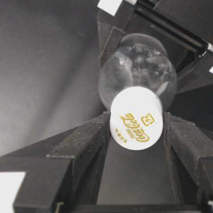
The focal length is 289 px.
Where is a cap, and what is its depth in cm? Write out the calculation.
Position in the image: (136, 119)
Opposite edges: (136, 86), (136, 150)
Apparent size = 150 - 86 = 64 px
Physical size ≈ 3.6 cm
Distance from the camera = focal length × physical size / apparent size = 289 × 3.6 / 64 = 16.3 cm
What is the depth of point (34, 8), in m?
0.312
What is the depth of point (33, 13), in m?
0.314
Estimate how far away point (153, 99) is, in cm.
15.6
